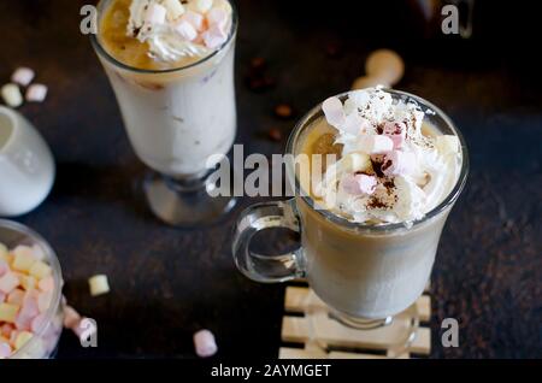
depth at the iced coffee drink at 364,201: 52.7 cm.
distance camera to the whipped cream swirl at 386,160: 52.8 cm.
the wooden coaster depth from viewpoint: 65.8 cm.
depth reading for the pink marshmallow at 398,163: 52.2 cm.
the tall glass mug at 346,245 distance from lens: 54.7 cm.
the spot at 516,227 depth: 69.3 cm.
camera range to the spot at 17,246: 67.6 cm.
